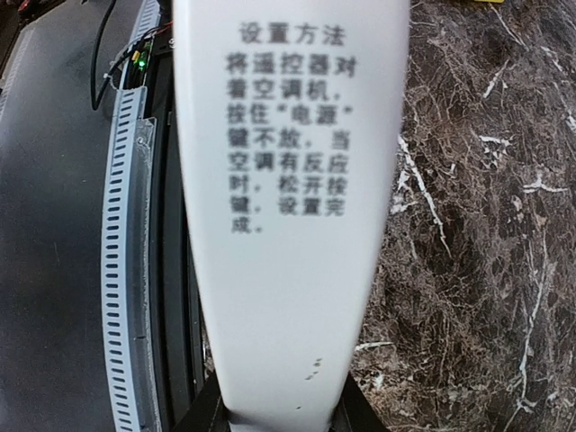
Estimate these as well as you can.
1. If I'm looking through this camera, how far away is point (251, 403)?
About 62 mm
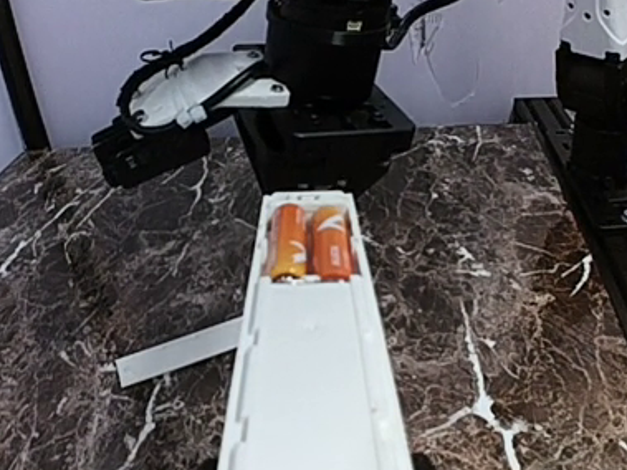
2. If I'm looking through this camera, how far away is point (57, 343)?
About 426 mm
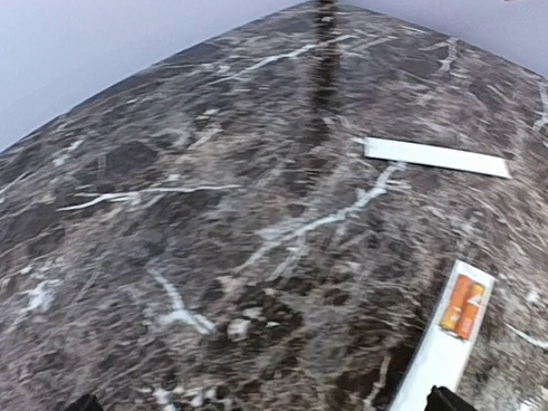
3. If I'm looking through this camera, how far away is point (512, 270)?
About 263 mm
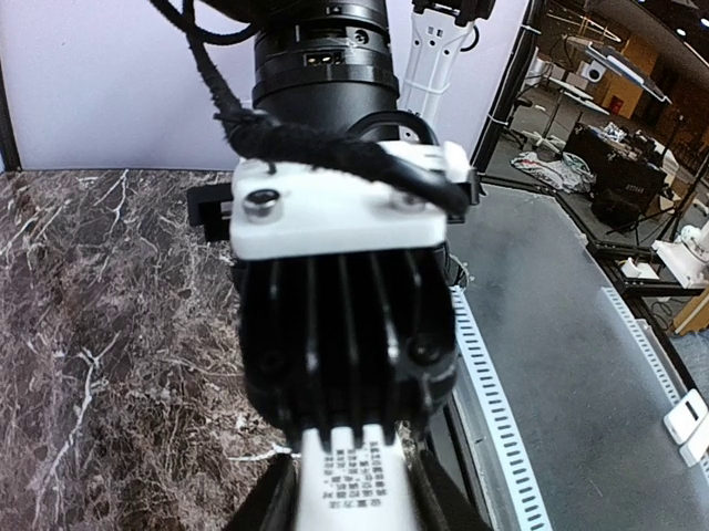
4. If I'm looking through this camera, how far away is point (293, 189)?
About 65 mm
